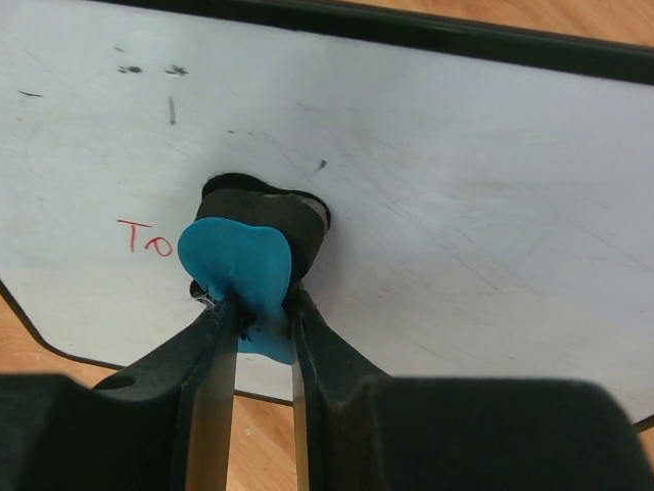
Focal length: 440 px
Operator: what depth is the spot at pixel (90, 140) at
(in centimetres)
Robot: 11.9 cm.
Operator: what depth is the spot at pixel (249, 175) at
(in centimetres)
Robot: 12.5 cm.
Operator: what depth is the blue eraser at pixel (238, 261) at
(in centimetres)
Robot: 11.8 cm.
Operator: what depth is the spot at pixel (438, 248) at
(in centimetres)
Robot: 14.0 cm.
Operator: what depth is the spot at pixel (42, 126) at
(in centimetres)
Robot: 11.6 cm.
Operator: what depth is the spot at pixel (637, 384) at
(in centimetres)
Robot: 18.6 cm.
